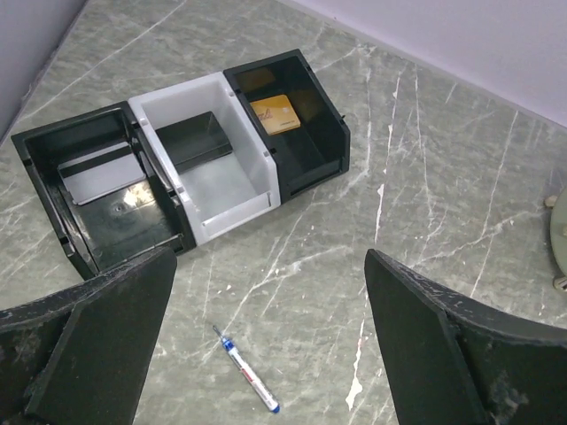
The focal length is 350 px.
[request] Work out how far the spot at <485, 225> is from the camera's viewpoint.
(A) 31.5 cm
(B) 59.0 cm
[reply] (B)
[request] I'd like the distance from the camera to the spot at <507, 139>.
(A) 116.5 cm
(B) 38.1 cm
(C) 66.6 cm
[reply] (C)
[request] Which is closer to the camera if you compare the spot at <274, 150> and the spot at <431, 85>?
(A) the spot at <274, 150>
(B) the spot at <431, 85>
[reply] (A)
